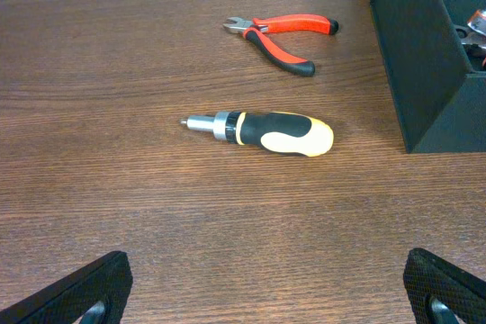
In this picture, the pliers at [296, 24] is left of the gripper or right?
Answer:
Right.
Please find the distance between the screwdriver at [264, 132] and the gripper's fingertips. In centimeters, please.
Answer:
12.0 cm.
With 10 cm more along my pointing direction, would I still be short of the pliers at [296, 24]?
Answer:
Yes.
